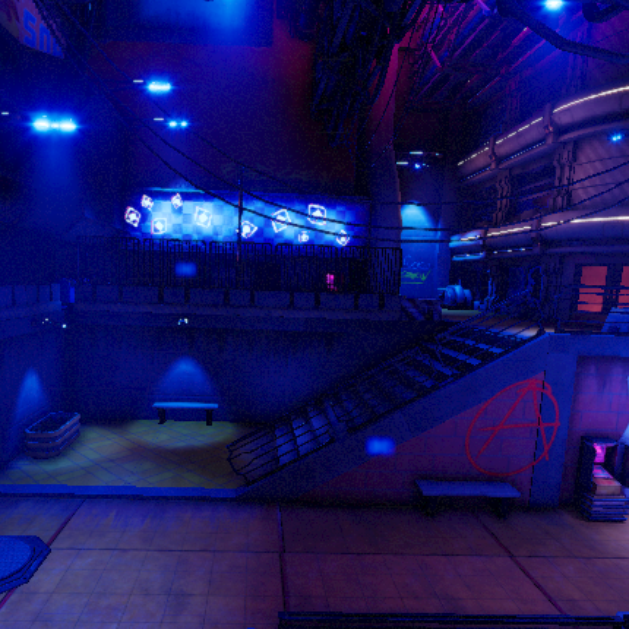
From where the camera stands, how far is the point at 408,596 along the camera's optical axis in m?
8.66

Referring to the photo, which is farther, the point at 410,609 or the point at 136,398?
the point at 136,398

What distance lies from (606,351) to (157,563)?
11.9 metres

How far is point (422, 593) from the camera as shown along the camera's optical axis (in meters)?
8.78

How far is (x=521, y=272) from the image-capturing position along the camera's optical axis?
83.6ft

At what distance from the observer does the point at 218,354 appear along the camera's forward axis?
1783cm

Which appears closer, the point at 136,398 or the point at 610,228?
the point at 136,398

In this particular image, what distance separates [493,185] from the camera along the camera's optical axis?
28.8 m

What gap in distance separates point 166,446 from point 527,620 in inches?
455

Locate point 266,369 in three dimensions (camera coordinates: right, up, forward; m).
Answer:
(-1.93, -2.20, 18.12)

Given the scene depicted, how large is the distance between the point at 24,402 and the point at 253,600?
10091 millimetres

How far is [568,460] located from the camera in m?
13.1

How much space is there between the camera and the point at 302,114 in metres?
24.6

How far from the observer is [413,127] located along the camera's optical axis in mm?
31252

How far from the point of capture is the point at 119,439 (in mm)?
15303

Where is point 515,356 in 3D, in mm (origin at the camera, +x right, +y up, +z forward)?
(5025, -1116, 12407)

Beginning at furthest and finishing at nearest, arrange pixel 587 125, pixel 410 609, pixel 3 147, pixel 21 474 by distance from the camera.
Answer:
pixel 587 125 → pixel 3 147 → pixel 21 474 → pixel 410 609

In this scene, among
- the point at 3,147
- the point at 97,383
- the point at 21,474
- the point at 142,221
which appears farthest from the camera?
the point at 142,221

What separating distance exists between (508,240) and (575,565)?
683 inches

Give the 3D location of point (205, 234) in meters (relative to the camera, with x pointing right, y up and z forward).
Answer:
(-5.64, 3.98, 23.66)

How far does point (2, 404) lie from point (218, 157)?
16267mm

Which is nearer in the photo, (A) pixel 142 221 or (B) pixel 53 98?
(B) pixel 53 98

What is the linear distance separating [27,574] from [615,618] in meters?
9.79
